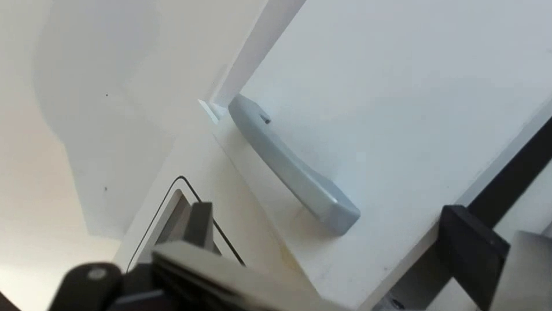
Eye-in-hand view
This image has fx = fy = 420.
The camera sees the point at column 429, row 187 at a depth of 0.164 m.
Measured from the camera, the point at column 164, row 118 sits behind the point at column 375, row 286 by 0.307 m.
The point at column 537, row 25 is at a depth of 0.160 m.
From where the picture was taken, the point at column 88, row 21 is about 0.393 m away.
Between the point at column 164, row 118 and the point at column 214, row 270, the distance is 0.398 m.
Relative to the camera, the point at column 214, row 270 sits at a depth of 0.097 m.
